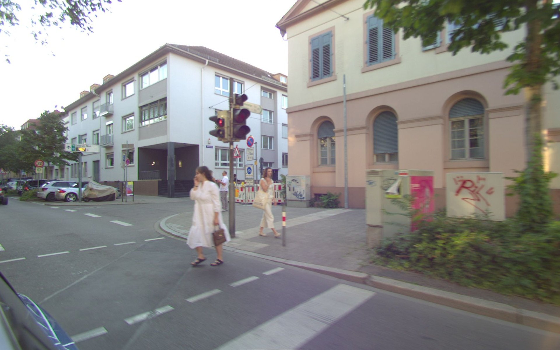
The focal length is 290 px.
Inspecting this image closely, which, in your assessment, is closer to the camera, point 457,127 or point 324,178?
point 457,127

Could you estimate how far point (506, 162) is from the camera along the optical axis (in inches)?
338

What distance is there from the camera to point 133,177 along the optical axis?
25.3 metres

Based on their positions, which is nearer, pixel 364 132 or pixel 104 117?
pixel 364 132

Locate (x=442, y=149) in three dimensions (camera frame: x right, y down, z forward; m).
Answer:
(5.57, -0.78, 9.71)

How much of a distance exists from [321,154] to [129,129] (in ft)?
69.1

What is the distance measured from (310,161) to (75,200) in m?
16.5

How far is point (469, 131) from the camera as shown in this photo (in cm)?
963

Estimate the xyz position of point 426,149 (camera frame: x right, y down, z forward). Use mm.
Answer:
(5197, -817, 10034)

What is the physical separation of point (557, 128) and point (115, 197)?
2145 centimetres

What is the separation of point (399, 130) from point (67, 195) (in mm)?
20497

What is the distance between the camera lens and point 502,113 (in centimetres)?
863

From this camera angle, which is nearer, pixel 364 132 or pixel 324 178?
pixel 364 132

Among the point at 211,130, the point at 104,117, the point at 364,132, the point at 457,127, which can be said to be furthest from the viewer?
the point at 104,117

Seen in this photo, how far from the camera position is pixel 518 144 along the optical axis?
332 inches

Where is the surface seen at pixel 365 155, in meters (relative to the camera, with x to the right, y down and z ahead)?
(3.55, -0.69, 11.45)

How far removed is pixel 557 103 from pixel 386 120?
4.81 metres

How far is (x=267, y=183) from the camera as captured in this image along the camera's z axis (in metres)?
7.32

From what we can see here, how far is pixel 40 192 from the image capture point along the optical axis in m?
20.6

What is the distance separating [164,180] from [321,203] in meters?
18.2

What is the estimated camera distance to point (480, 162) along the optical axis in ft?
30.9

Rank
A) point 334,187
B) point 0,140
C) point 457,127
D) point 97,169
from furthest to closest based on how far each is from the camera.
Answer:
point 0,140 → point 97,169 → point 334,187 → point 457,127

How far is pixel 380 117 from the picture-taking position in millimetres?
11479
